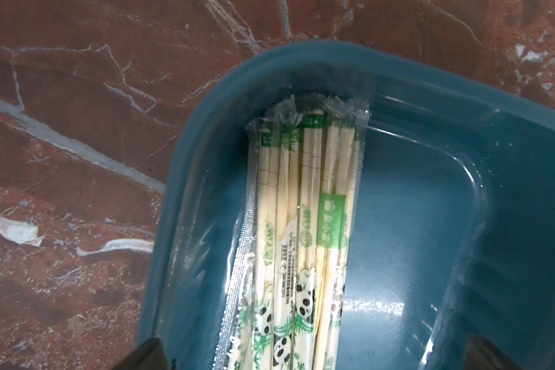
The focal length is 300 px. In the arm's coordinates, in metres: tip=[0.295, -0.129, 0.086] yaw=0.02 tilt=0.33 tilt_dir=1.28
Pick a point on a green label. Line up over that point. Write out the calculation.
Green label: at (332, 202)
Going straight down, the gripper lands at: (302, 269)
Gap right in the image ≈ 0.016 m
Gap up in the image ≈ 0.033 m
Image right, in the arm's axes = (cos(yaw), sin(yaw)) = (cos(0.02), sin(0.02)) = (1.000, 0.020)
Image up, in the arm's axes = (-sin(yaw), cos(yaw)) = (-0.020, 1.000)
Move = gap right · image right + gap up · image up = 0.016 · (1.000, 0.020) + 0.033 · (-0.020, 1.000) = (0.015, 0.033) m
Target = tip + move = (0.295, -0.129) + (0.015, 0.033) = (0.310, -0.096) m
Length of the move = √(0.015² + 0.033²) = 0.036 m
Lined up to begin with (within 0.02 m)? 0.036 ≥ 0.02, so no
